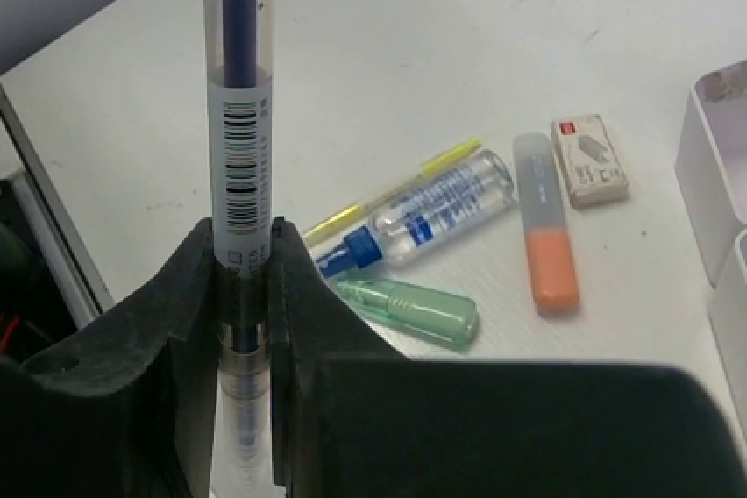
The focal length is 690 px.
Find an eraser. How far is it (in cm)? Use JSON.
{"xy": [595, 176], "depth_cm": 40.3}
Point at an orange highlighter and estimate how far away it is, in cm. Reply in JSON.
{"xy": [556, 293], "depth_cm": 36.7}
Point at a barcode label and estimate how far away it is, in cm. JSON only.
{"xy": [241, 111], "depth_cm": 10.2}
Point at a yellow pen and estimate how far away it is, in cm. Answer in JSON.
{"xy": [337, 223], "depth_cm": 45.0}
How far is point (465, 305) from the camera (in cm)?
38.2
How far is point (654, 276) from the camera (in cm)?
37.3
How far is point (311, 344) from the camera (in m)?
0.08
